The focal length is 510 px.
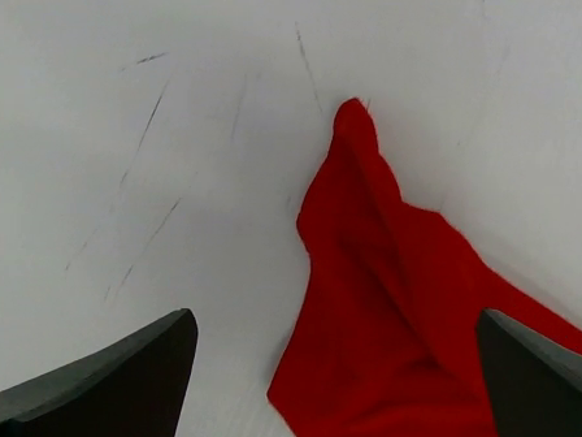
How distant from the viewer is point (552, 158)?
0.790ft

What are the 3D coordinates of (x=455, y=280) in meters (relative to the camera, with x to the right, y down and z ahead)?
(0.076, 0.028, 0.229)

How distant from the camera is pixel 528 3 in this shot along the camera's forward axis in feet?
0.820

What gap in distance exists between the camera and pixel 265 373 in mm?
241

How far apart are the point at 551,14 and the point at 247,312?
209 mm

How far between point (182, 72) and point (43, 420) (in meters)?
0.210

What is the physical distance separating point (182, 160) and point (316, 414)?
0.451 feet

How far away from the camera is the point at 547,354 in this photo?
0.326 feet

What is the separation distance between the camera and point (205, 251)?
250 mm

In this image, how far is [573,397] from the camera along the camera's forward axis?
83mm

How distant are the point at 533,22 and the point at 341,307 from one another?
6.65 inches

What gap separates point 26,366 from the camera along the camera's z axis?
0.251 m

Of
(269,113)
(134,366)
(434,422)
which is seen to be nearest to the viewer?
(134,366)

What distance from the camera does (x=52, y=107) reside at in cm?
26.4

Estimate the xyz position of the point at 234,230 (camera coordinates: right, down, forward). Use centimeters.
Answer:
(-2.7, 0.6, 25.0)

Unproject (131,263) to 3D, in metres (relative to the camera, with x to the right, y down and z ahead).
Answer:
(-0.076, 0.022, 0.252)

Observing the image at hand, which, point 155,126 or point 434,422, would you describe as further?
point 155,126

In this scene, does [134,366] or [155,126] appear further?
[155,126]

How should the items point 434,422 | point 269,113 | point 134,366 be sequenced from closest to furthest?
point 134,366, point 434,422, point 269,113

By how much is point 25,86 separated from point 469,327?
24.4 cm

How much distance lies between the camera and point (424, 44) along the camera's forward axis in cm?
25.2

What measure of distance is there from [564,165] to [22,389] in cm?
24.1

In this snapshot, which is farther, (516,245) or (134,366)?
(516,245)
